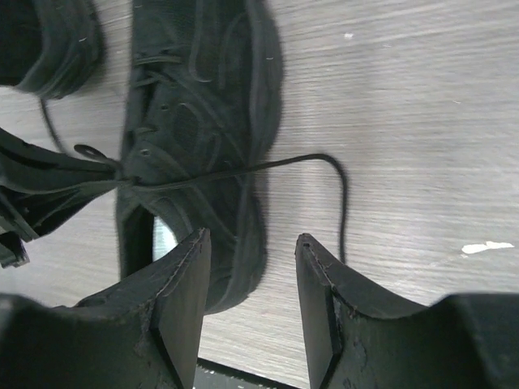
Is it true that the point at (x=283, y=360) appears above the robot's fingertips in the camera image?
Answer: No.
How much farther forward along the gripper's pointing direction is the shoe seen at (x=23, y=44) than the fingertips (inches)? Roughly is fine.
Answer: 7 in more.
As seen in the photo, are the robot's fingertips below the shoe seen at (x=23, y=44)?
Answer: Yes.
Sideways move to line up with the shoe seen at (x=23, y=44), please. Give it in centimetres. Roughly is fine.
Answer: 18 cm to the left, approximately.
